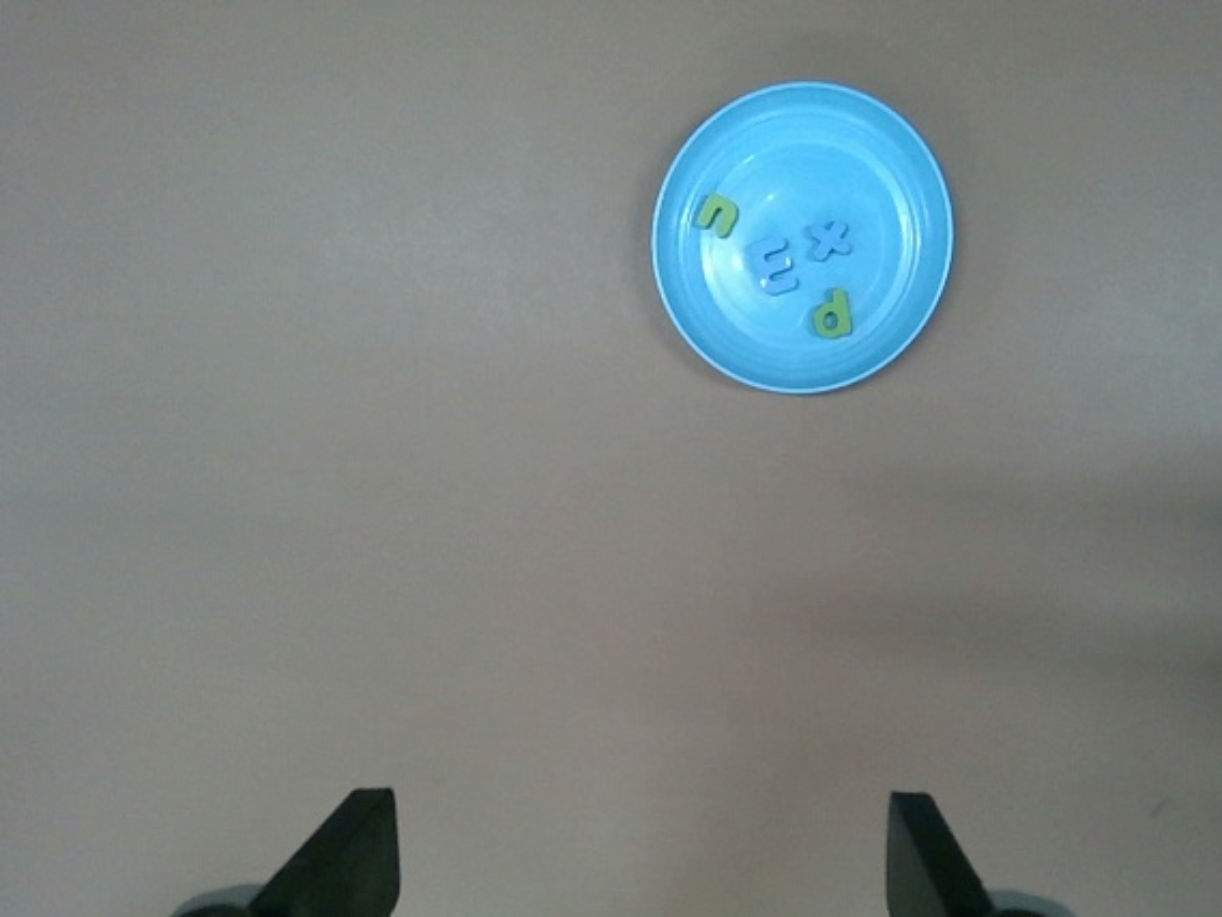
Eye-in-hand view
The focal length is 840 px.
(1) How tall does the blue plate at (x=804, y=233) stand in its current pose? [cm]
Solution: 2.1
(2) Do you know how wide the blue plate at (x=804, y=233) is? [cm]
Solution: 19.9
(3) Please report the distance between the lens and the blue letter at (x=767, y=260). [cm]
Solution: 57.3
